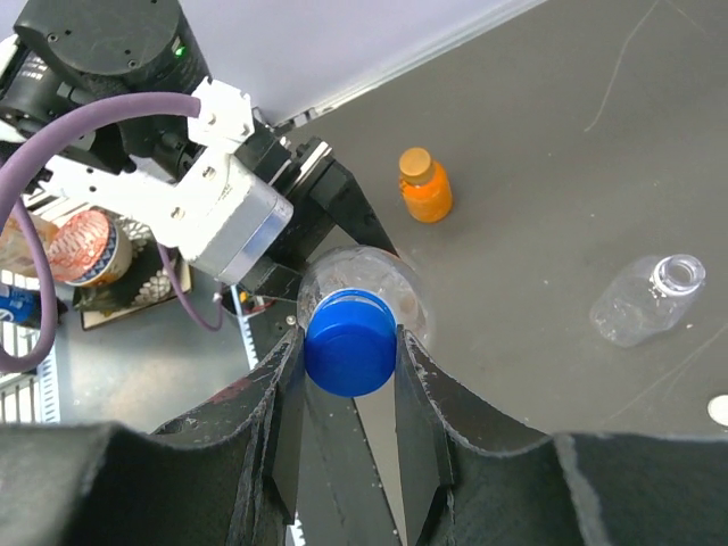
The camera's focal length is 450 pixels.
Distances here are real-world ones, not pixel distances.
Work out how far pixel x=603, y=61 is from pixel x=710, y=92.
I'd say 13.9 cm.
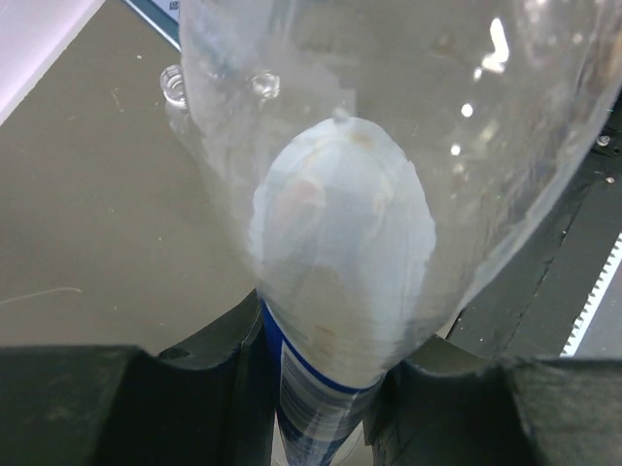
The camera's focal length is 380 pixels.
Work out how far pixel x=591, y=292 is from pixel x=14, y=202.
I'd say 77.4 cm.
